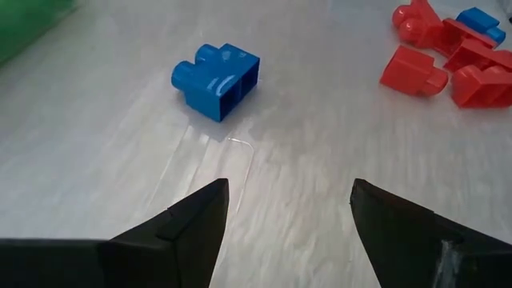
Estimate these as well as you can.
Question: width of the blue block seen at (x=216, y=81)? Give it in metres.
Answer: 0.068 m

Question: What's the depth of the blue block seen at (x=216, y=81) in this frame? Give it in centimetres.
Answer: 20.8 cm

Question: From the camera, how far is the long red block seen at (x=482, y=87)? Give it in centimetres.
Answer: 25.1 cm

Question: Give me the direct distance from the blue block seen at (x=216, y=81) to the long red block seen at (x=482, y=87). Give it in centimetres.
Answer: 25.8 cm

